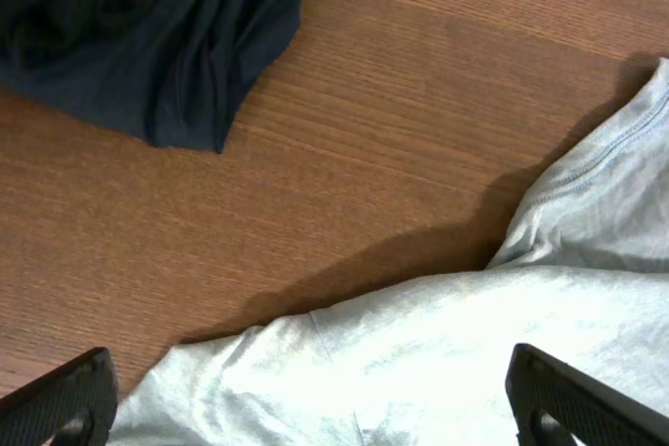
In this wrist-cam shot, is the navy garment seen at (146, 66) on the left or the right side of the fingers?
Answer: Confirmed: left.
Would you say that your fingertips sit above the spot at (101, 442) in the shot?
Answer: Yes.
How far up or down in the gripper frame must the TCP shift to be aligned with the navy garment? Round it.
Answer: That's 6 centimeters up, gripper frame.
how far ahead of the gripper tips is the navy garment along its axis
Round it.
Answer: I'd say 14 centimeters.
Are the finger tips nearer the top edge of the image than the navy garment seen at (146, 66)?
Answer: No.
